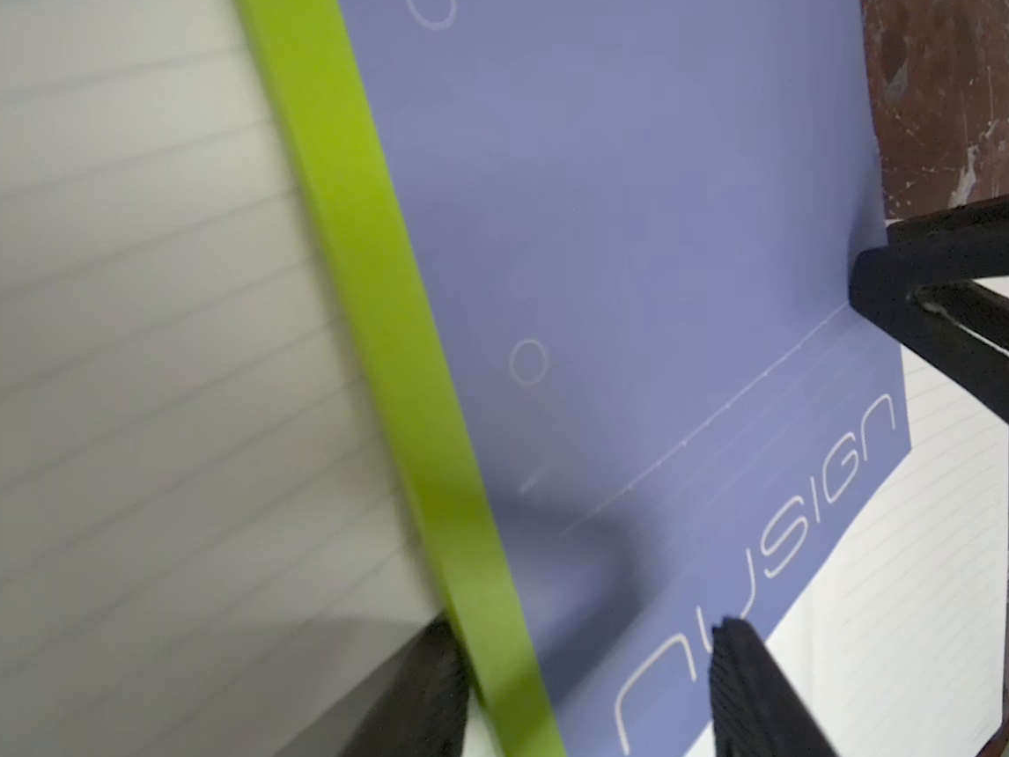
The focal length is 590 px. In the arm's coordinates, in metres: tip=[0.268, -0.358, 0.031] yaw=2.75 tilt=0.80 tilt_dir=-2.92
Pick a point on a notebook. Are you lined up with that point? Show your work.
Notebook: pixel (86, 566)
Going straight down, the gripper lands at: (567, 634)
Error right in the image ≈ -0.060 m
Error up in the image ≈ 0.026 m
Image right, in the arm's axes = (cos(yaw), sin(yaw)) = (cos(2.75), sin(2.75)) = (-0.924, 0.382)
Image up, in the arm's axes = (-sin(yaw), cos(yaw)) = (-0.382, -0.924)
Move = error right × image right + error up × image up = -0.060 × (-0.924, 0.382) + 0.026 × (-0.382, -0.924) = (0.046, -0.047) m
Target = tip + move = (0.268, -0.358) + (0.046, -0.047) = (0.314, -0.405) m
Length of the move = √(0.046² + (-0.047)²) = 0.066 m
Lined up (within 0.02 m)? 0.066 ≥ 0.02, so no
